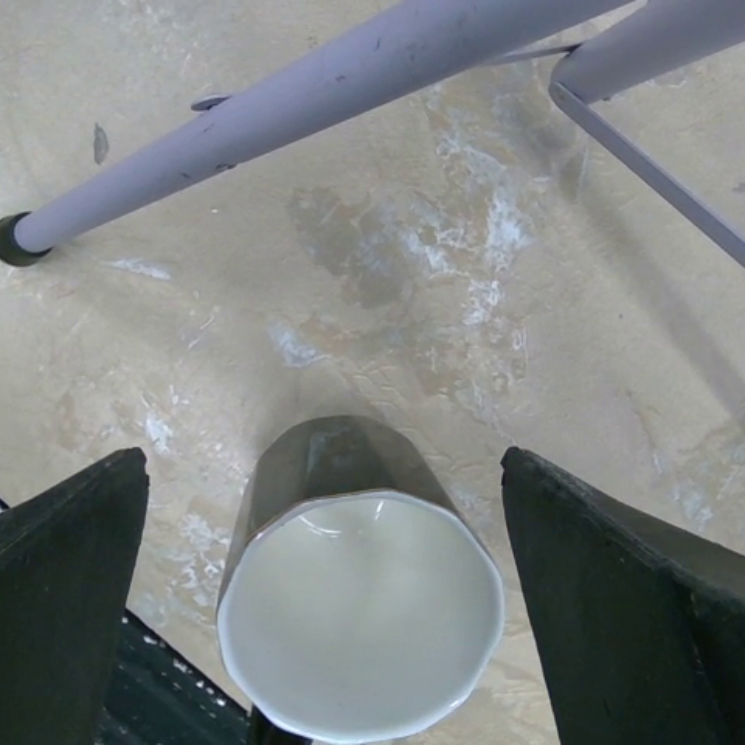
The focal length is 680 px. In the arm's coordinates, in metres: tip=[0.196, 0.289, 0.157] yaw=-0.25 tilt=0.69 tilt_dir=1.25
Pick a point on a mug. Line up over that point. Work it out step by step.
Mug: pixel (359, 604)
Where the gripper would land: (302, 400)
Offset right in the image ≈ 0.017 m
Offset up in the image ≈ -0.058 m
Image right, in the arm's axes = (cos(yaw), sin(yaw)) = (cos(-0.25), sin(-0.25)) = (0.969, -0.247)
Image up, in the arm's axes = (-sin(yaw), cos(yaw)) = (0.247, 0.969)
Move = offset right × image right + offset up × image up = 0.017 × (0.969, -0.247) + (-0.058) × (0.247, 0.969) = (0.002, -0.060) m
Goal = tip + move = (0.196, 0.289) + (0.002, -0.060) = (0.198, 0.229) m
Length of the move = √(0.002² + (-0.060)²) = 0.060 m
Lined up to begin with (within 0.02 m)? 0.060 ≥ 0.02, so no
